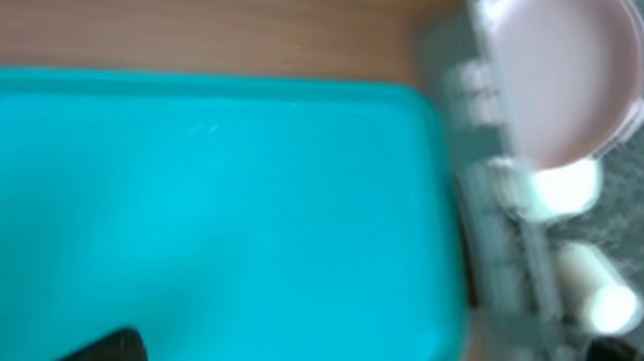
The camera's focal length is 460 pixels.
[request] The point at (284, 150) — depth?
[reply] 16.3 in
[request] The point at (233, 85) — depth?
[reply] 15.4 in
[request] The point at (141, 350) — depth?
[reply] 3.8 in
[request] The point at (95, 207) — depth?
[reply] 13.5 in
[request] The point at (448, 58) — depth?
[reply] 17.9 in
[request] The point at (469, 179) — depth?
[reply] 18.1 in
